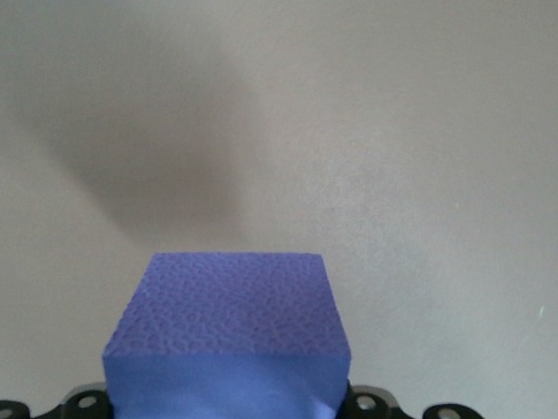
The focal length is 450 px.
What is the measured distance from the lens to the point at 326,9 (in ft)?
0.712

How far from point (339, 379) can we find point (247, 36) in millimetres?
168

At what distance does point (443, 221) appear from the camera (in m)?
0.259

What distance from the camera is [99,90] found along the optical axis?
0.219 meters

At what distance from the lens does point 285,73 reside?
22.5 cm

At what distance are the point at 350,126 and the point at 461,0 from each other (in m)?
0.081

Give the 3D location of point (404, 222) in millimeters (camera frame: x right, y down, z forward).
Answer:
(72, 8, 257)

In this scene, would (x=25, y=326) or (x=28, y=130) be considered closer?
(x=28, y=130)

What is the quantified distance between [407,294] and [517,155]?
0.100m

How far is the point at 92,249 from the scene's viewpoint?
24.5 cm

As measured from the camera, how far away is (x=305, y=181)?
24.4cm

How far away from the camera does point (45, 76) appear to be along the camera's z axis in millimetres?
215

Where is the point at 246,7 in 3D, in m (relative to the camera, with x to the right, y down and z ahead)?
(-0.016, -0.097, 0.213)

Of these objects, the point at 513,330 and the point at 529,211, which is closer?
the point at 529,211

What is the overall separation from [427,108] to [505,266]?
4.37 inches

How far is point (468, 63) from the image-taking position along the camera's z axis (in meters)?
0.232

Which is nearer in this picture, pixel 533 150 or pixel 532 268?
pixel 533 150
